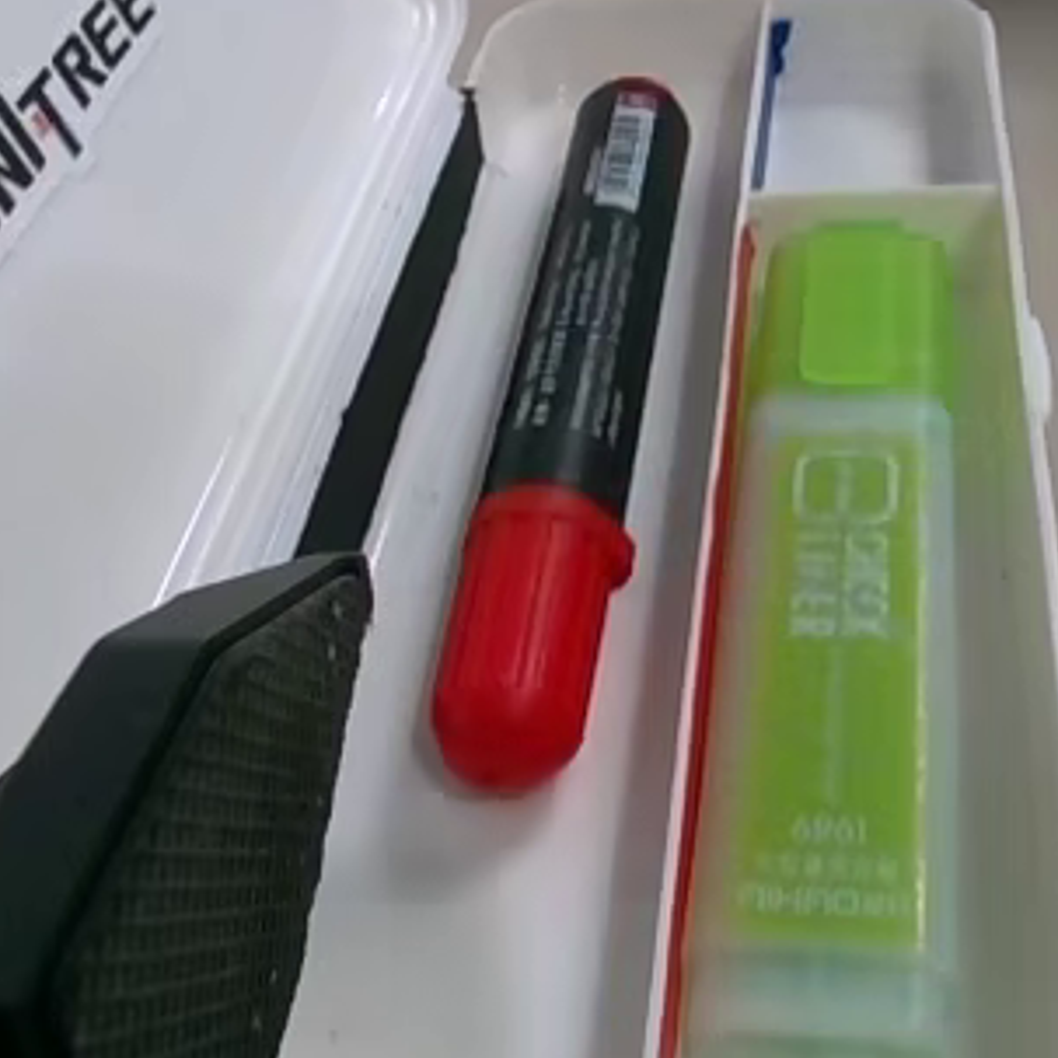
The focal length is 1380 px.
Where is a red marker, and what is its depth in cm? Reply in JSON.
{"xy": [549, 549], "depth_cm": 15.6}
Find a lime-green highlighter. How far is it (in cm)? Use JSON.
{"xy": [818, 975], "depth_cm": 12.2}
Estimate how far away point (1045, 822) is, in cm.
14.1
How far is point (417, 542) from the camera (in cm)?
17.6
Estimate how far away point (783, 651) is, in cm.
14.3
